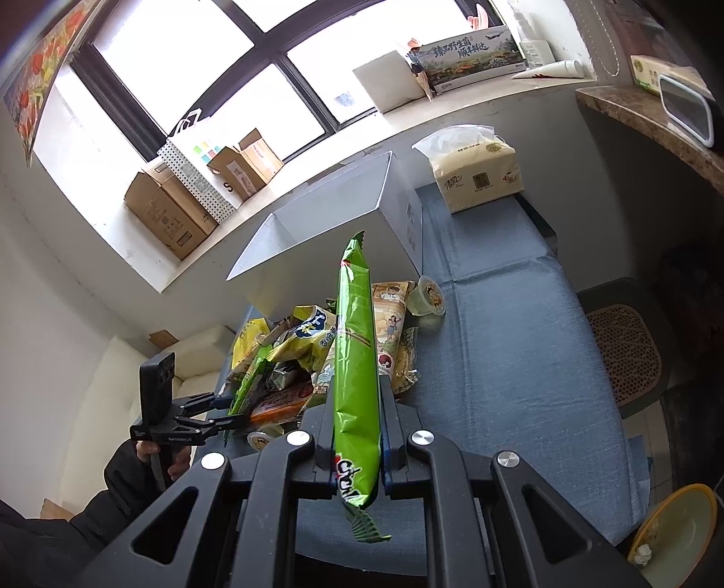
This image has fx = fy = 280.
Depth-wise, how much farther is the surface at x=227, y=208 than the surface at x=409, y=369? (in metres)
0.619 m.
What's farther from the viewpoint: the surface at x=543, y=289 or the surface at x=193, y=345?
The surface at x=193, y=345.
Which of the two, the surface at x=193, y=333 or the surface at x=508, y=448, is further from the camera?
The surface at x=193, y=333.
